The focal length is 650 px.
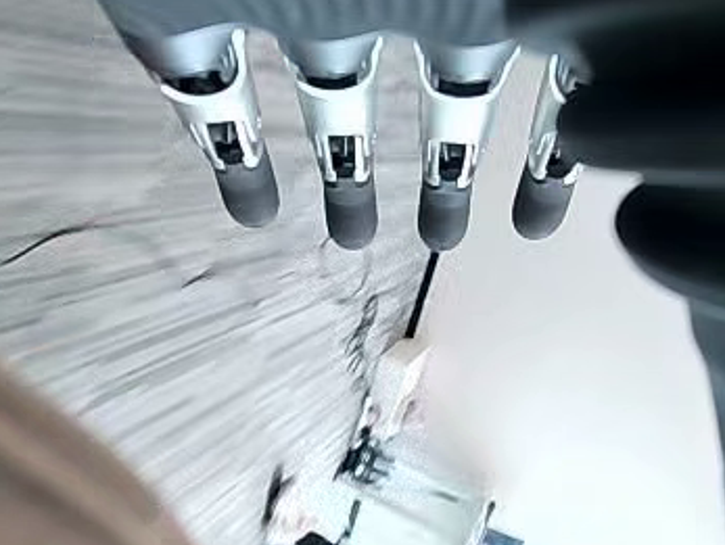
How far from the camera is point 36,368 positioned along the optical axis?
2.953 ft

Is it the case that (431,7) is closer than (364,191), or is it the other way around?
(431,7)

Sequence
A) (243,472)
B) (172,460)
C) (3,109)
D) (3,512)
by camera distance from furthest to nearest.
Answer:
(243,472), (172,460), (3,109), (3,512)

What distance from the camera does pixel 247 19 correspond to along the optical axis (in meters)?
0.09

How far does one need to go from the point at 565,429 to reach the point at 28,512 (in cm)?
171.3

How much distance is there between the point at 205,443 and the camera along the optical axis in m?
1.32

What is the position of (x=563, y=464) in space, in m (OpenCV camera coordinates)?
(0.641, 0.613, 1.972)

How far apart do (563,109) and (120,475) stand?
0.63 metres

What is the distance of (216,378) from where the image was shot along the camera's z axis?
128.3cm

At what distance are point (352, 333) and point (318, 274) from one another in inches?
13.57

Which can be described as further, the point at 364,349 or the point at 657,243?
the point at 364,349

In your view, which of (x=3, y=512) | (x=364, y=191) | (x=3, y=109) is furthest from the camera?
(x=3, y=109)

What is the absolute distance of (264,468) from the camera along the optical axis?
159.7cm

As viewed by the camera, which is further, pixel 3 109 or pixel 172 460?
pixel 172 460

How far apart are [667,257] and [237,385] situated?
4.380 feet

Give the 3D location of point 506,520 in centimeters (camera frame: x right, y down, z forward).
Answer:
(48.3, 83.8, 207.1)

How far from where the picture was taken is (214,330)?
122.6 centimetres

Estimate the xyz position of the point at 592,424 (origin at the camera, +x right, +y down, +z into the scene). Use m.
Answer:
(0.714, 0.471, 1.922)

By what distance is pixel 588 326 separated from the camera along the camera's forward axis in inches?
75.20

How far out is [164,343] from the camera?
1.11m

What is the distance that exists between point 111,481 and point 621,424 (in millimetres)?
1662

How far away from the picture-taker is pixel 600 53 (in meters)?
0.07

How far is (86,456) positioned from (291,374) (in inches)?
37.51
